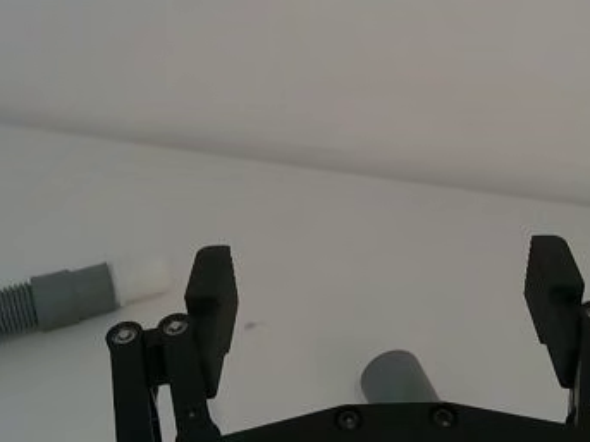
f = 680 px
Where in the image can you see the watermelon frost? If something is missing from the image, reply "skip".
skip
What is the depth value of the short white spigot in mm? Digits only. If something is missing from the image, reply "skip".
359
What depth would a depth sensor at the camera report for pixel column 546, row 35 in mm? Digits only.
381
